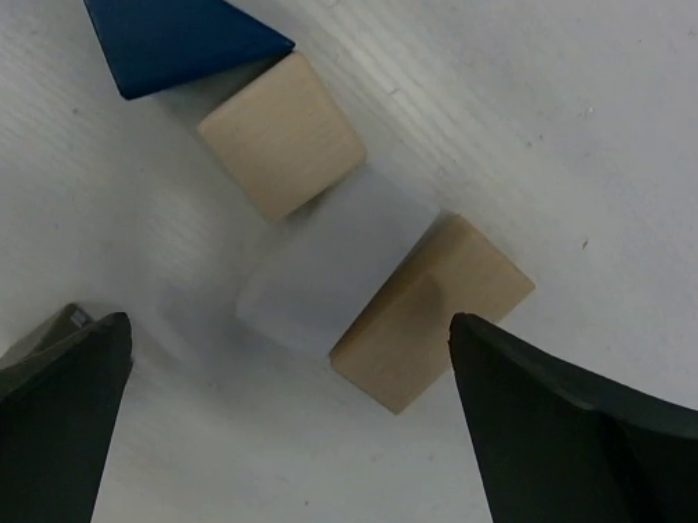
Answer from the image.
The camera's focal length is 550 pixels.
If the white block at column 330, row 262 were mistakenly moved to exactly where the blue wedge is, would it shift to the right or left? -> left
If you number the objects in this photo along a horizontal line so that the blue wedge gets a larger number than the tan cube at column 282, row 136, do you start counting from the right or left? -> right
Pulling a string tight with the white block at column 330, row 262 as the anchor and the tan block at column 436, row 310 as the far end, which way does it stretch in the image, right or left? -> right
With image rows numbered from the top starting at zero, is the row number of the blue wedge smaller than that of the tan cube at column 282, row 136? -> yes
